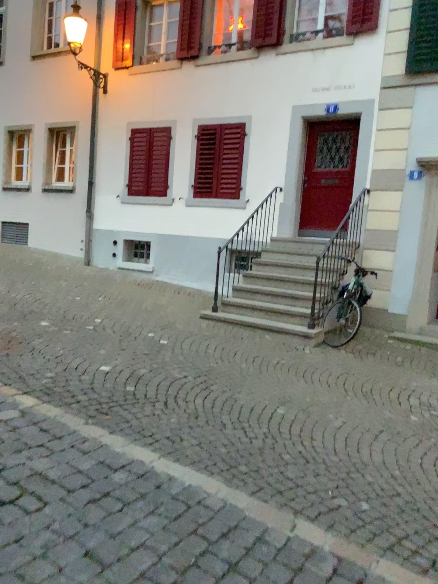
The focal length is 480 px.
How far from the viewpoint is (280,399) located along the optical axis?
4.30 m

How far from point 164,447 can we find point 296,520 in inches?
38.0

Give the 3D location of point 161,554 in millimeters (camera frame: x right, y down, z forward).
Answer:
(-237, 1135, 2043)

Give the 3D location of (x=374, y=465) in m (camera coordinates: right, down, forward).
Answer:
(1.06, 1.22, 3.27)

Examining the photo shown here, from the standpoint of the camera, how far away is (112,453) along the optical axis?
288 cm

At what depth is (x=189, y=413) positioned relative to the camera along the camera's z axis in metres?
3.72

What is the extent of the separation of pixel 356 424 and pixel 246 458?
1253mm

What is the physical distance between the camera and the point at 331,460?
3.26 m

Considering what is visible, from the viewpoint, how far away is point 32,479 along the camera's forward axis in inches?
96.4

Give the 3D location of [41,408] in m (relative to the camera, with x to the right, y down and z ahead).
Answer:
(-1.23, 0.85, 3.36)

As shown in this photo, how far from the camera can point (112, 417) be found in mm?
3414

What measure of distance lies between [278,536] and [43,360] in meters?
2.82

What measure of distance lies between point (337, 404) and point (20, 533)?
3033mm

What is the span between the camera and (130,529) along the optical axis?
218 cm

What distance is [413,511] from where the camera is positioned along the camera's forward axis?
109 inches

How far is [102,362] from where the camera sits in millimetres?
4574
